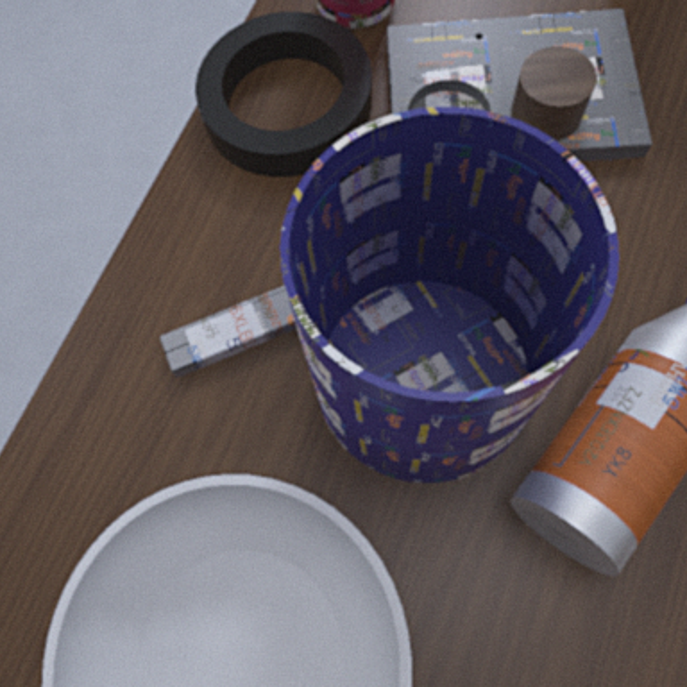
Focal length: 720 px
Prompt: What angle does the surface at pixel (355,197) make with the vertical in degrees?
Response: 0 degrees

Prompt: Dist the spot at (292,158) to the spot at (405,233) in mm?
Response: 109 mm

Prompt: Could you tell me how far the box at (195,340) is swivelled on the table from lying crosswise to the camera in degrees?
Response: 23 degrees

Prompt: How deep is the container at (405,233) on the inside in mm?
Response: 141 mm

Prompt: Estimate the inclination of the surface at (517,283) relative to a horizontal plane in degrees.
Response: 90 degrees

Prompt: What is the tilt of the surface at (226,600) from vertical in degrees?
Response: 90 degrees

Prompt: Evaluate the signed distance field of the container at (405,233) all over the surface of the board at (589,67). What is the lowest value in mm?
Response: 75 mm

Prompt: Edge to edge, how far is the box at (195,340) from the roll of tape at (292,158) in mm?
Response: 78 mm

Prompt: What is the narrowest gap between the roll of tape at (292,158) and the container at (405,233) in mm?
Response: 90 mm

